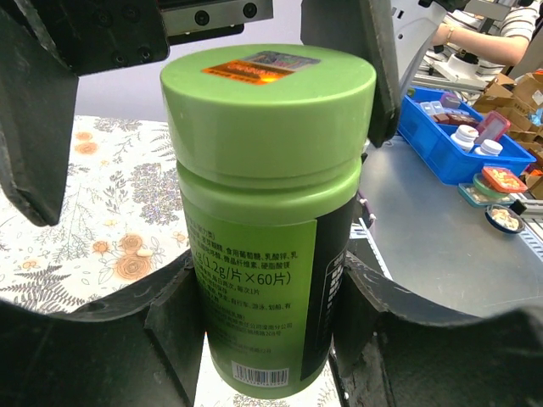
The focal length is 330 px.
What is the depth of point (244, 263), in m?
0.081
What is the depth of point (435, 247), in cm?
57.7
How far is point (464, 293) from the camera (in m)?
0.511
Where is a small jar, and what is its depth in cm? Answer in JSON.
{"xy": [467, 135], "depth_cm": 69.1}
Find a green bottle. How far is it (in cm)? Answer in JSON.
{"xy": [268, 120], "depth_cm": 5.9}
